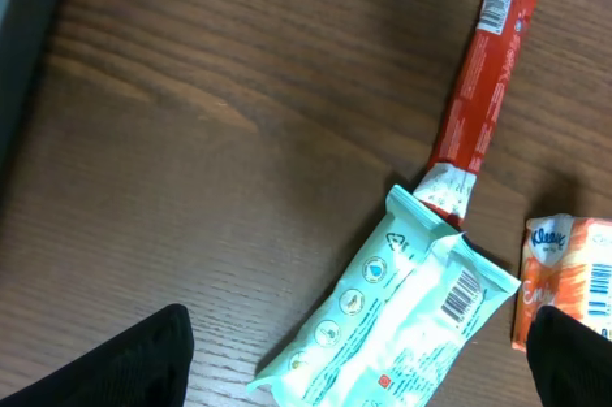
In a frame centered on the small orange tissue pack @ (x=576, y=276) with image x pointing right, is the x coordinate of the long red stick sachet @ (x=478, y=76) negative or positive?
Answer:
negative
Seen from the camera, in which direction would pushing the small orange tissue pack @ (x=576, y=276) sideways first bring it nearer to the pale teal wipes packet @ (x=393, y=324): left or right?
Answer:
left
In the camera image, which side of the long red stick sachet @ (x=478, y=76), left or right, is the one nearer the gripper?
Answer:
left
